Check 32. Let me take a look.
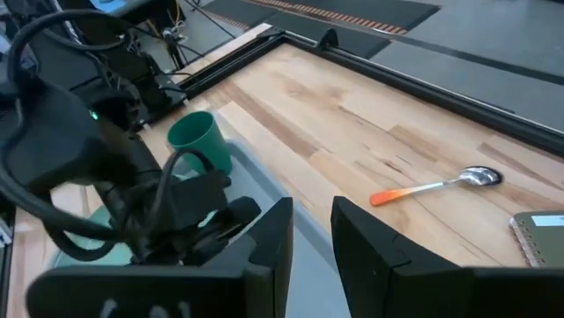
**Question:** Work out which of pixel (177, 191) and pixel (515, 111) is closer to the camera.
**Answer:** pixel (177, 191)

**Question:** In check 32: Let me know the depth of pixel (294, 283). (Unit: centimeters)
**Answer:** 35.0 cm

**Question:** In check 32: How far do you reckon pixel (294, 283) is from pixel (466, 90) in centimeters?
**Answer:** 203.2 cm

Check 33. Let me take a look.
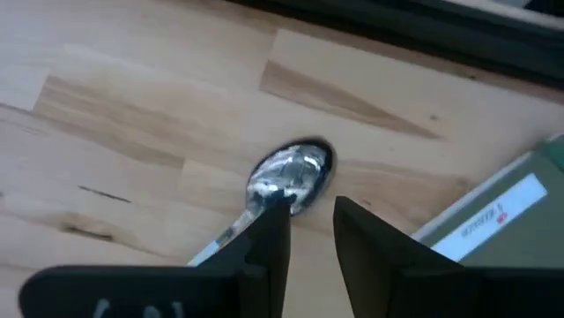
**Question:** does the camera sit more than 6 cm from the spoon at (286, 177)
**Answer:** yep

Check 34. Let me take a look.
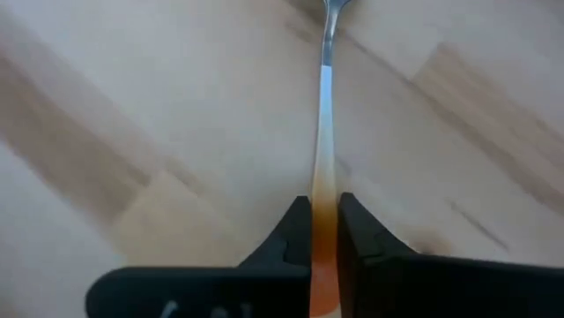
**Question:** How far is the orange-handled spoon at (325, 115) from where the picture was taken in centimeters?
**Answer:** 10.7 cm

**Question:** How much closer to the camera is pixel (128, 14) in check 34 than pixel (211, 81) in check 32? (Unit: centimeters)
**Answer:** 64.3 cm

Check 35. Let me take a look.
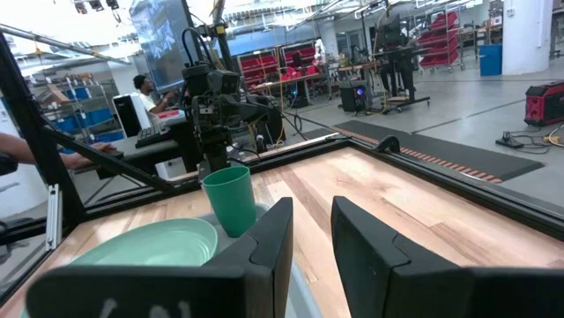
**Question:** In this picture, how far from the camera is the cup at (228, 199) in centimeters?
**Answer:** 45.7 cm

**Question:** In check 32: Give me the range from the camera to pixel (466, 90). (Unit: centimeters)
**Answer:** 187.6 cm

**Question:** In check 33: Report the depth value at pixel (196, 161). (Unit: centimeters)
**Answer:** 15.5 cm

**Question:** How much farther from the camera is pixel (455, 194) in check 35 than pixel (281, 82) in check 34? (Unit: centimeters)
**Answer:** 36.6 cm

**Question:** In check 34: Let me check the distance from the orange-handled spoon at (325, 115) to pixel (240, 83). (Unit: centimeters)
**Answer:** 3.5 cm

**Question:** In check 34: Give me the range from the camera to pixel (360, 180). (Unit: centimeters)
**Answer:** 10.4 cm

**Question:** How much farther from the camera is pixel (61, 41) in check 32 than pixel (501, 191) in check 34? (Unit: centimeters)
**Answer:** 17.1 cm

